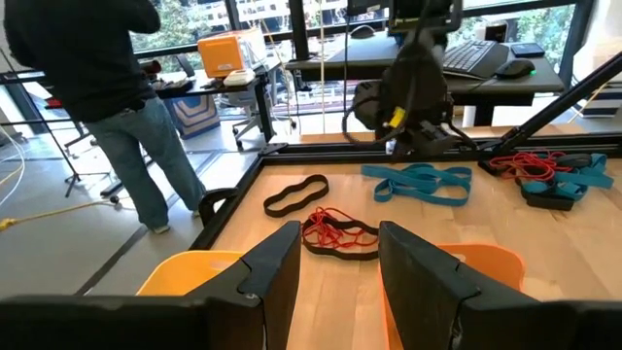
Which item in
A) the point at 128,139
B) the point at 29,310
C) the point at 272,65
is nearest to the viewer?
the point at 29,310

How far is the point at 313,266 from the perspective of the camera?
17.49 inches

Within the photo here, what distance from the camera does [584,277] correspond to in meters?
0.371

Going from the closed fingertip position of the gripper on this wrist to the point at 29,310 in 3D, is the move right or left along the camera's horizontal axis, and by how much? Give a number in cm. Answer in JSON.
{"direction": "left", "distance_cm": 4.2}

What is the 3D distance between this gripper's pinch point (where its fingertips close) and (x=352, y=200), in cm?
46.8

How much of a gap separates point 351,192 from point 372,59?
1.655 feet

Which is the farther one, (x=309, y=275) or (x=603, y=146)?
(x=603, y=146)

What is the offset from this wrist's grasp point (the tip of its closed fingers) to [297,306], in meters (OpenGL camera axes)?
(-0.030, -0.140, -0.280)

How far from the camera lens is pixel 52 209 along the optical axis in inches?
96.30

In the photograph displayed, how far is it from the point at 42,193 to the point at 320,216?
3.223 meters

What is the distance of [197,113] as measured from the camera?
3.404 metres

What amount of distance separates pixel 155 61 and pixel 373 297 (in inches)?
103.48

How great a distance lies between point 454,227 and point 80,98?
1591 mm

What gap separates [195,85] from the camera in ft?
6.703

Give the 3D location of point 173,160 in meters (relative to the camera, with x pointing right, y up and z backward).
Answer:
(-0.765, 0.094, -1.707)

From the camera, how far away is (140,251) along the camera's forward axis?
1.875 metres

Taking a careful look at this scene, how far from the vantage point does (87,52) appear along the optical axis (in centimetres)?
128.2

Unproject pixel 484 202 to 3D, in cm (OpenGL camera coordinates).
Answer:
(28.3, -4.1, -51.9)

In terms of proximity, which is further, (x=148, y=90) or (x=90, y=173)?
(x=90, y=173)

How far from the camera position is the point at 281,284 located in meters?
0.072

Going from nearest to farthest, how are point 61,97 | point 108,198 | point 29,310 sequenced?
1. point 29,310
2. point 61,97
3. point 108,198

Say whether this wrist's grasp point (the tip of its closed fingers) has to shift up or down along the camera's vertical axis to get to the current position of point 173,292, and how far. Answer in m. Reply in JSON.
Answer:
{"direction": "down", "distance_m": 0.117}

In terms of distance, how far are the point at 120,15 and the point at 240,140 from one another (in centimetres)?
193.1

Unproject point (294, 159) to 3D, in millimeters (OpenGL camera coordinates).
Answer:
(-43, 41, -718)

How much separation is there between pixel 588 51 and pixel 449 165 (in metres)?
2.978

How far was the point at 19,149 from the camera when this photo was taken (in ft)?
12.351

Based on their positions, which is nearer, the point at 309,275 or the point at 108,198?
the point at 309,275
